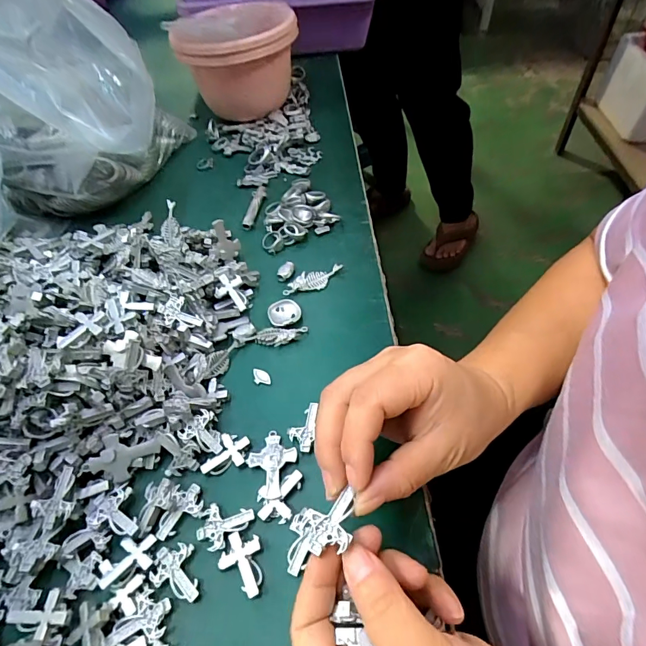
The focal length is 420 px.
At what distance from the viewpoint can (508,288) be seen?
1.227 m

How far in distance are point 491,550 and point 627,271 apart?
0.211m

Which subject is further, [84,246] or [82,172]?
[82,172]

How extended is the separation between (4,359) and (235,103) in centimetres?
39.9

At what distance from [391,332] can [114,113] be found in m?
0.314

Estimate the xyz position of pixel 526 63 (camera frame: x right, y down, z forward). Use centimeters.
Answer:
(83.2, -106.1, 170.3)

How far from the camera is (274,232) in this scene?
40.9 centimetres

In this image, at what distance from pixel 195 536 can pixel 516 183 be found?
1.625 m

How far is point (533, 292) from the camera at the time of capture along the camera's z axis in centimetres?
31.9

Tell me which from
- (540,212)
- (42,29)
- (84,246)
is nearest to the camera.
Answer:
(84,246)

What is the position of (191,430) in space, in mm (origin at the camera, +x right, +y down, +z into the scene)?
(-88, 72, 281)

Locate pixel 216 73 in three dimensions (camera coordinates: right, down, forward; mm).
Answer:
(-120, -282, 471)

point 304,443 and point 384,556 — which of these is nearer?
point 384,556

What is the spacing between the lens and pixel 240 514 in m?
0.257

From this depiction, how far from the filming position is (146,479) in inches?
11.02

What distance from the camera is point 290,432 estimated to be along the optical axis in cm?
28.6

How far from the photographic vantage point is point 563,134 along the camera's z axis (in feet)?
4.818

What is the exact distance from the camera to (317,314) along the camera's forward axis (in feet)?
1.158

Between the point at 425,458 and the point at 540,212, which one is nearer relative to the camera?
the point at 425,458

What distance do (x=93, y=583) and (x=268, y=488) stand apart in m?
0.111

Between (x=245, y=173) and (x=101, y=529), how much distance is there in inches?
14.63

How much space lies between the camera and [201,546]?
24.9 centimetres

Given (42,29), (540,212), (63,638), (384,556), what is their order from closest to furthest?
(384,556)
(63,638)
(42,29)
(540,212)
